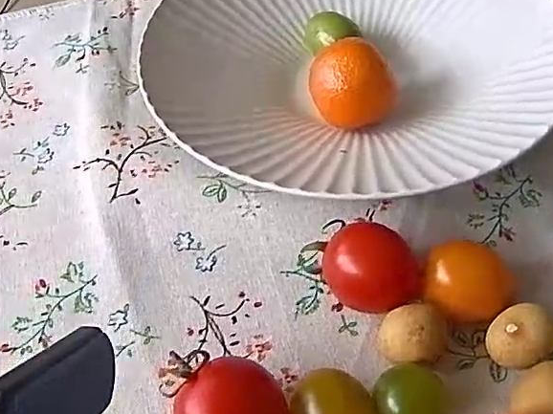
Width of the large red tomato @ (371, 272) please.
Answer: 3.3cm
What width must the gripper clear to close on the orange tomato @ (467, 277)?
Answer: 3.4cm
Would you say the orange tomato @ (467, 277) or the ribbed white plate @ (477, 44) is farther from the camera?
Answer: the ribbed white plate
